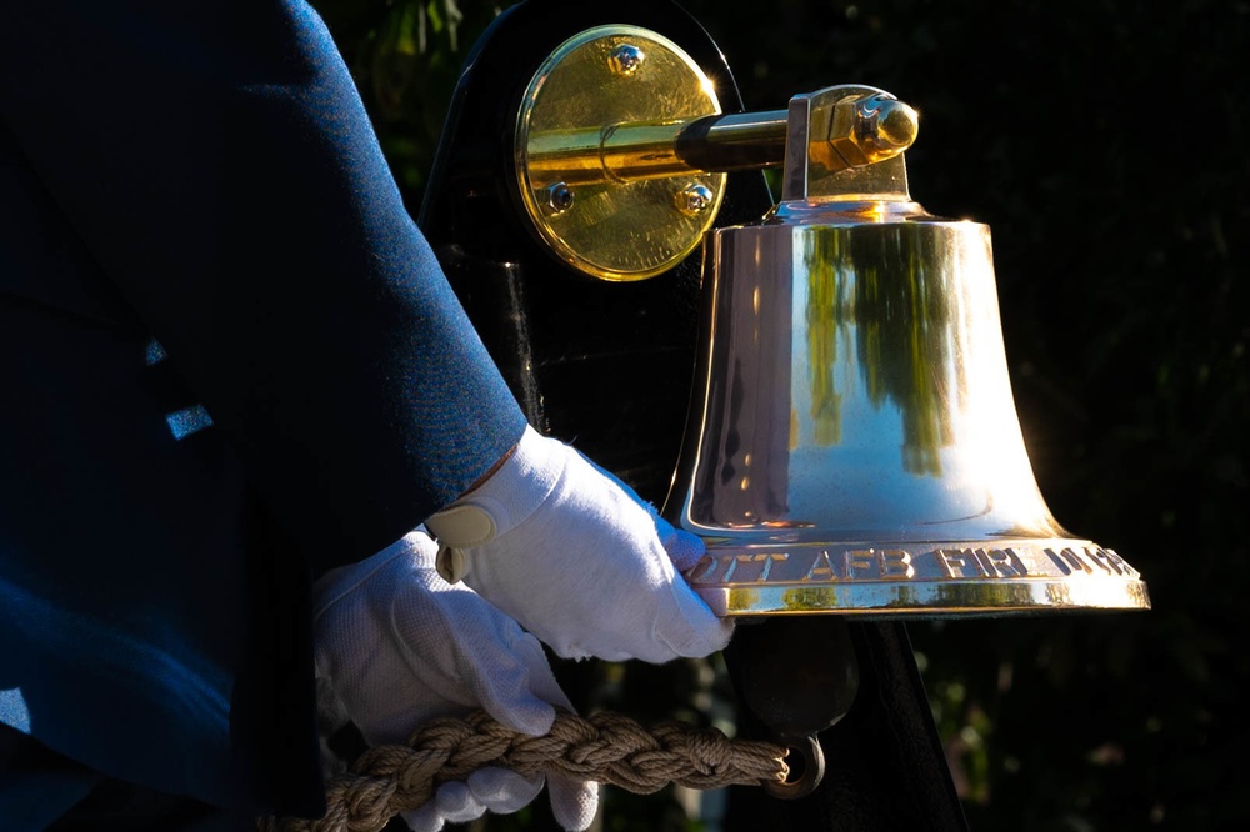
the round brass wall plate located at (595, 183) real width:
0.5 ft
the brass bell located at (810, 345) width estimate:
0.7 ft
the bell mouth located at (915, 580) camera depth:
4.7 ft
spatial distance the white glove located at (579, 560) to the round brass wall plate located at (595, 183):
1.1 ft
